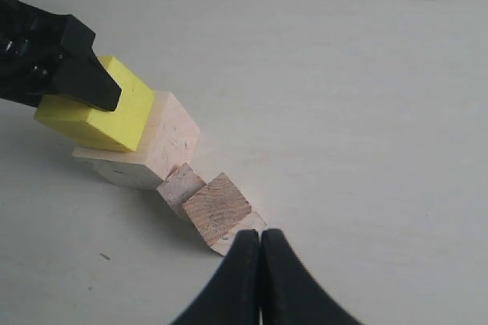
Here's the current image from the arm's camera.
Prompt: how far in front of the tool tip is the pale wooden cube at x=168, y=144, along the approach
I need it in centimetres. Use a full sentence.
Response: Counting only the direction the gripper points, the pale wooden cube at x=168, y=144 is ahead of the jaw tips by 26.0 centimetres.

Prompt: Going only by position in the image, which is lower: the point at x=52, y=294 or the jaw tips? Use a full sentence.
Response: The point at x=52, y=294 is lower in the image.

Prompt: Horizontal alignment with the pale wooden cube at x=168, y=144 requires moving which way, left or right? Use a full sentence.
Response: The pale wooden cube at x=168, y=144 lies to the gripper's left.

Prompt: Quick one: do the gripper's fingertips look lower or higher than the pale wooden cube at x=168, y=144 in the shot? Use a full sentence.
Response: The gripper's fingertips are lower in the shot.

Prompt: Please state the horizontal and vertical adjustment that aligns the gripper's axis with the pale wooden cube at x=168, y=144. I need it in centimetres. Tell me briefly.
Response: Go 8.2 centimetres left and 5.6 centimetres down.

